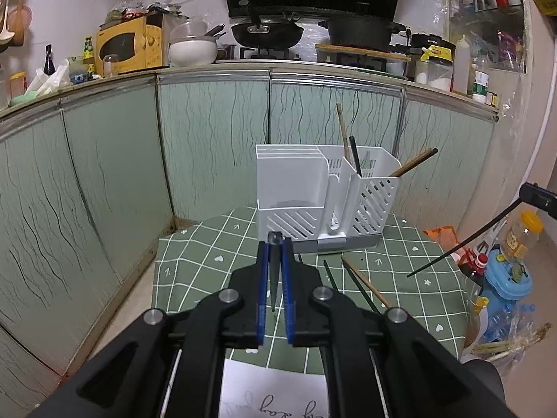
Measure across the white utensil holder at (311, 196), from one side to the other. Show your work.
Physical size ~ 18.5 cm
Edges: (328, 145), (328, 251)
Size in the image = 251 - 145 = 106 px
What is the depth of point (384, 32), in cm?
75.4
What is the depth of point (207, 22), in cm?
112.5
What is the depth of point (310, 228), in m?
0.392
